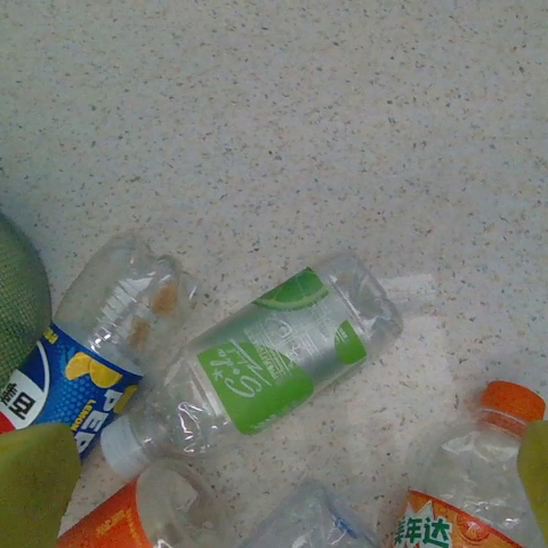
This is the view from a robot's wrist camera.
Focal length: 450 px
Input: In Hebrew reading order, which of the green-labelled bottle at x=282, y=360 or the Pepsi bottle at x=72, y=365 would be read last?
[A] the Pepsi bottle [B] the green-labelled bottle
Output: A
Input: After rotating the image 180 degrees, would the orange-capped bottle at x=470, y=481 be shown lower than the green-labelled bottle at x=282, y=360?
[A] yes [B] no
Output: B
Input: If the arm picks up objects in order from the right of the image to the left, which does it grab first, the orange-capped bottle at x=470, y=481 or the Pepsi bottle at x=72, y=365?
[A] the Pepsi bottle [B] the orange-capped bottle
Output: B
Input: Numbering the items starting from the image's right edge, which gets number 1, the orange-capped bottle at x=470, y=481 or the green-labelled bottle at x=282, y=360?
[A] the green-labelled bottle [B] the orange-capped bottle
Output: B
